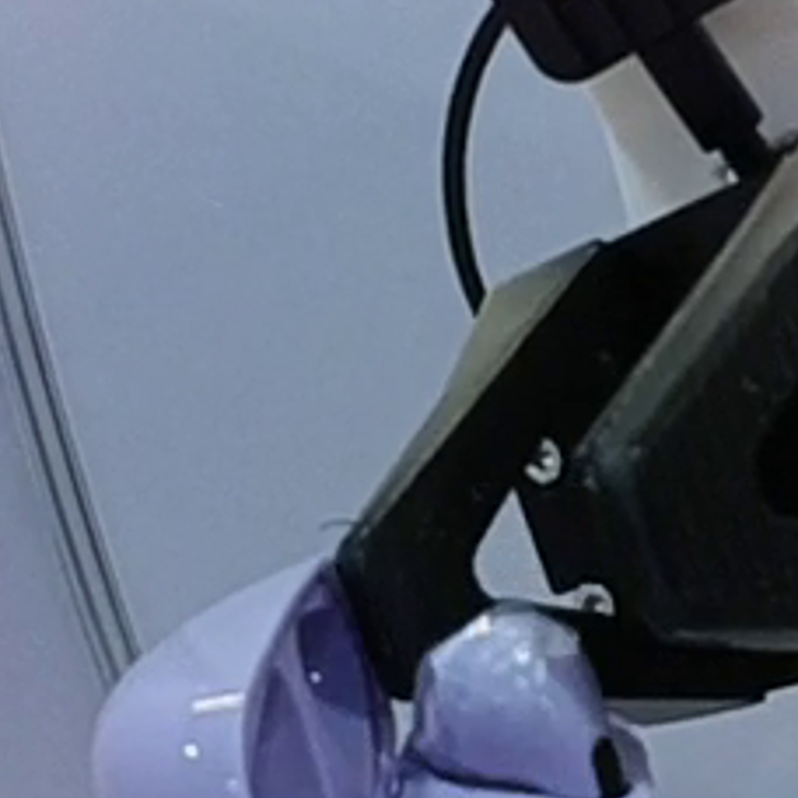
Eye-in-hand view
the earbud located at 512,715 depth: 8.7 centimetres
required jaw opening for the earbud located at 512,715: 1.5 centimetres
